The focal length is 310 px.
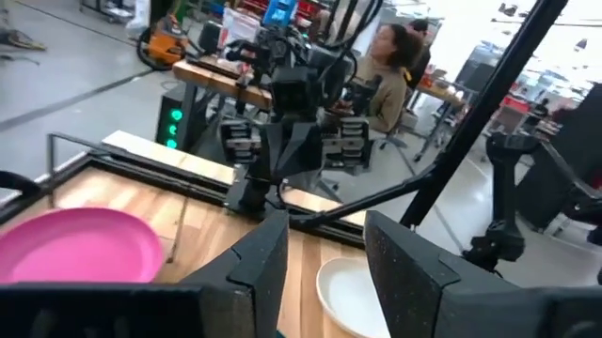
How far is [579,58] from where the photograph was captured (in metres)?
4.27

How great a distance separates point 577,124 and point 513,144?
3.62 m

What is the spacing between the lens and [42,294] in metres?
0.03

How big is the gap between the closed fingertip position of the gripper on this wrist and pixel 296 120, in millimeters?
285

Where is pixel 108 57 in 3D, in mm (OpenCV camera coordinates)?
(-2480, -1454, 3847)

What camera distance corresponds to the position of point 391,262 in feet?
0.27

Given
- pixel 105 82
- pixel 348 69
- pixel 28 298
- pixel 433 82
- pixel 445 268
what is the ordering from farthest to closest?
pixel 433 82
pixel 105 82
pixel 348 69
pixel 445 268
pixel 28 298

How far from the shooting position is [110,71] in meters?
3.49

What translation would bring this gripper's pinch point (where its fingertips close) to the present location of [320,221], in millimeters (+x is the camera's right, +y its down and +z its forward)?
(31, 99, 618)

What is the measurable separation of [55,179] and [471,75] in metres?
5.31

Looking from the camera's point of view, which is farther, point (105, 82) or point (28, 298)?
point (105, 82)

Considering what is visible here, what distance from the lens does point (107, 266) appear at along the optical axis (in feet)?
1.45

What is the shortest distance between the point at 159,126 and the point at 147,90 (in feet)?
5.04

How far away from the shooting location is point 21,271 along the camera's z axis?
1.290 feet

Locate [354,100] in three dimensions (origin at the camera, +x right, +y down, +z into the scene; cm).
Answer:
(29.9, -41.3, 178.2)

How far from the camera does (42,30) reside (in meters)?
3.80

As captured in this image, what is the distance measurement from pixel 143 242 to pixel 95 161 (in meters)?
0.31

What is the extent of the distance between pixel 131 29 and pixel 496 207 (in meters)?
5.70

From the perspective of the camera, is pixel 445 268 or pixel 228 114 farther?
pixel 228 114

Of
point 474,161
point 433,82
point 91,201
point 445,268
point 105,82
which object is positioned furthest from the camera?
point 474,161

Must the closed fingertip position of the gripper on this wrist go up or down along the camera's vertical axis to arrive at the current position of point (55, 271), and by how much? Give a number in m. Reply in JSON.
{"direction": "down", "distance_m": 0.117}

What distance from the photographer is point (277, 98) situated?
371 mm

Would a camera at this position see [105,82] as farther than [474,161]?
No

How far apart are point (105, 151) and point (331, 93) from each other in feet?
1.89

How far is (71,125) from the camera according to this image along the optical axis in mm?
2332

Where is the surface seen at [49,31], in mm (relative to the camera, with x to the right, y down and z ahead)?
(-3244, -1795, 3855)

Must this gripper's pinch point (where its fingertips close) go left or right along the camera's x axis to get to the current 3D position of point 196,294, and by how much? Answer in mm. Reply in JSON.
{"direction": "left", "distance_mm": 22}
